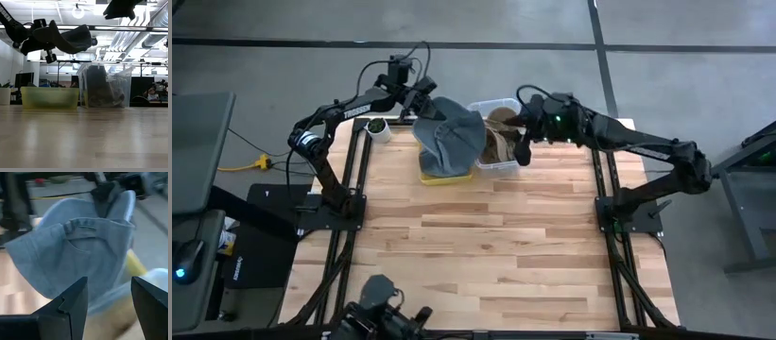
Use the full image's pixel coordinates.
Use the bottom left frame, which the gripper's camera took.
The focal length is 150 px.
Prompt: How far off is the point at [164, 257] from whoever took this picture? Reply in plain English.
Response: The z-distance from the camera to the point at [164, 257] is 1712 mm.

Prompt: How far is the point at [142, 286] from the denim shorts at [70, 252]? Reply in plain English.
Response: Measured point to point, the point at [142, 286] and the denim shorts at [70, 252] are 189 mm apart.

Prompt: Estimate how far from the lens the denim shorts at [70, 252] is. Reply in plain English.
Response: From where the picture was taken, the denim shorts at [70, 252] is about 263 mm away.

